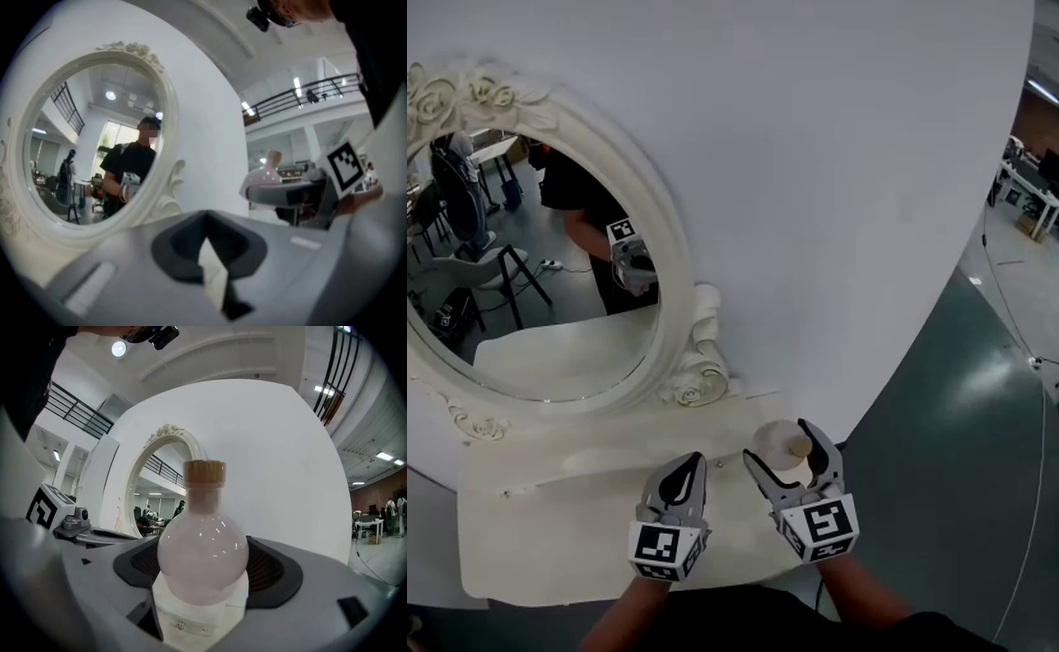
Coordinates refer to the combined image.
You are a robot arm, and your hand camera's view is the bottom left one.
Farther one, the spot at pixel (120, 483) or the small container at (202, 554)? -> the spot at pixel (120, 483)
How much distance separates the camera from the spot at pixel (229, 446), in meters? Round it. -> 0.36m
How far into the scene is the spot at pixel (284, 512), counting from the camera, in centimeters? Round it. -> 24cm
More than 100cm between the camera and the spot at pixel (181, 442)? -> nope
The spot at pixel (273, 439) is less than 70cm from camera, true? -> yep
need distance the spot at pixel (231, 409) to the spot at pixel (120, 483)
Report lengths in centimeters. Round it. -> 82cm
